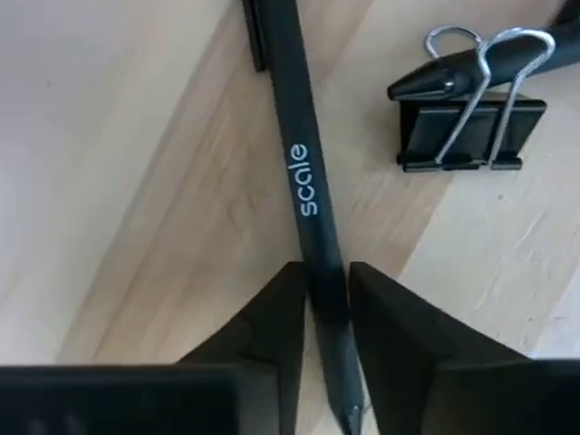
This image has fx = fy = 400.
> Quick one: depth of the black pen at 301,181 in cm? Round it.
The camera is 9 cm from the black pen at 301,181.
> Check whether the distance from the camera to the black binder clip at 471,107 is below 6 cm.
no
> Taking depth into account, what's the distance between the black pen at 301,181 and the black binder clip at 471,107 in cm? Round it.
I'd say 4 cm.
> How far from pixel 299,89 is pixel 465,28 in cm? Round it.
About 5 cm apart.
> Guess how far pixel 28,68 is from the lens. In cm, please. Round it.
Estimated at 9 cm.
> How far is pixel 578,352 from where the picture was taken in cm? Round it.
Estimated at 11 cm.
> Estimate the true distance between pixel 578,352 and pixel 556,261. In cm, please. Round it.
Somewhere around 3 cm.
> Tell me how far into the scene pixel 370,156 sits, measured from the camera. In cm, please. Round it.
That's 10 cm.
